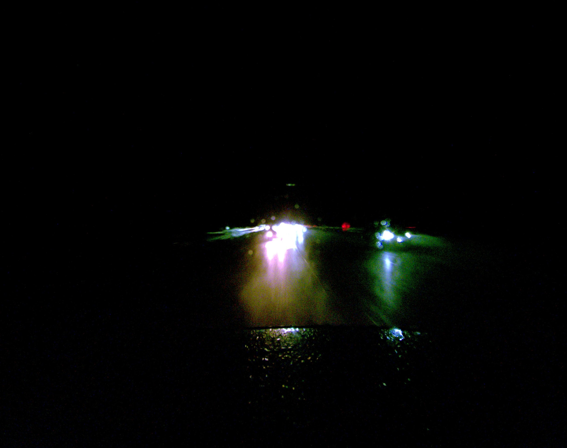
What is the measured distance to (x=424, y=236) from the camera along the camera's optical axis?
752 inches

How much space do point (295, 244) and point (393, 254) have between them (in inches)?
314

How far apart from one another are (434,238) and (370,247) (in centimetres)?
906

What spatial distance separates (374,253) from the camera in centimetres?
1069

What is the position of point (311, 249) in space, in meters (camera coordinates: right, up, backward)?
(1.73, -1.53, -12.91)

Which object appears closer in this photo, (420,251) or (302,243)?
(420,251)

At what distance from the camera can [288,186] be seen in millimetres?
28082

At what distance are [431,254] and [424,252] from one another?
612 millimetres

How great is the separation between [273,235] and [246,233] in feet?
46.3

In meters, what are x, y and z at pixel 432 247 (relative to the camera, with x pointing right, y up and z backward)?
(9.19, -1.31, -12.35)

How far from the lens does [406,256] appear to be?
31.2 feet

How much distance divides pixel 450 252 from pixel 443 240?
8.12 meters

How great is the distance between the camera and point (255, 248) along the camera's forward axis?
14.7 metres

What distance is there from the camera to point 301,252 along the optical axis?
12050 mm

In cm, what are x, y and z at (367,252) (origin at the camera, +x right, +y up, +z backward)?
(458, -147, -1104)

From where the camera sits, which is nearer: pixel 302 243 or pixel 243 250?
pixel 243 250

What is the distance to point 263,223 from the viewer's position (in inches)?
2863

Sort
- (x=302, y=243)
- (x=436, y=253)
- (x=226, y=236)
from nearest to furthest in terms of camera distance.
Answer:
(x=436, y=253)
(x=302, y=243)
(x=226, y=236)

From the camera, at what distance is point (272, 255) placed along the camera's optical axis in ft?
36.6

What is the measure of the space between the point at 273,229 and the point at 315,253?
10.6m

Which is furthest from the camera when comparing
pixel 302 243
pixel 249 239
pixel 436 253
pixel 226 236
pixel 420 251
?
pixel 249 239

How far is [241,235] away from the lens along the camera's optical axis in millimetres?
30414

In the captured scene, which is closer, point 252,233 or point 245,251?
point 245,251
